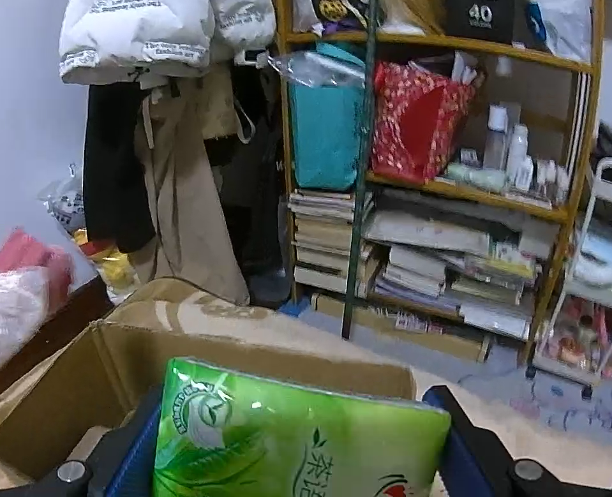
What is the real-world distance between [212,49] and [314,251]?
558mm

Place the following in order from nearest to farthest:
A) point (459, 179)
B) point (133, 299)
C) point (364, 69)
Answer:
point (133, 299)
point (364, 69)
point (459, 179)

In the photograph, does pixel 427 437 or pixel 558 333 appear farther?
pixel 558 333

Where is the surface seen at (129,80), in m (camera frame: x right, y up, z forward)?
(-0.362, 0.357, 0.709)

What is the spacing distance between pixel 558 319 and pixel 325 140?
2.502 ft

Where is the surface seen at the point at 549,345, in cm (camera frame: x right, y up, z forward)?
(63.0, -23.5, 85.6)

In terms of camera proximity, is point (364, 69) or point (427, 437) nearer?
point (427, 437)

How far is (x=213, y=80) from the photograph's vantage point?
2.963 feet

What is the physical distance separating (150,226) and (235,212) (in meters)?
0.26

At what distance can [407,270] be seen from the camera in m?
0.97

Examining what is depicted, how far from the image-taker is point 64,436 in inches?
9.08

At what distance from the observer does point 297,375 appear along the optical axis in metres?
0.25

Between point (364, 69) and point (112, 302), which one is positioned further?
point (112, 302)

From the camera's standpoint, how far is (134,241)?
0.96 metres

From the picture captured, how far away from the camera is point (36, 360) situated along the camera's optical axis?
38.81 inches

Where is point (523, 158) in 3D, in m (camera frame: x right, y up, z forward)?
(0.500, 0.218, 0.798)

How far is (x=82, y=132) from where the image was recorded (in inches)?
39.45

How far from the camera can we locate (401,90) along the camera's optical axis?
76.6cm

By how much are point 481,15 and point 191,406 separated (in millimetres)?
836

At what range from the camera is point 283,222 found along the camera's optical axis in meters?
1.05

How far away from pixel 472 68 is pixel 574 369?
755 millimetres

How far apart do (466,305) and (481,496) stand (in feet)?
3.10

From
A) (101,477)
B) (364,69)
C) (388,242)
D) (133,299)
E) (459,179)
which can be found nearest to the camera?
(101,477)
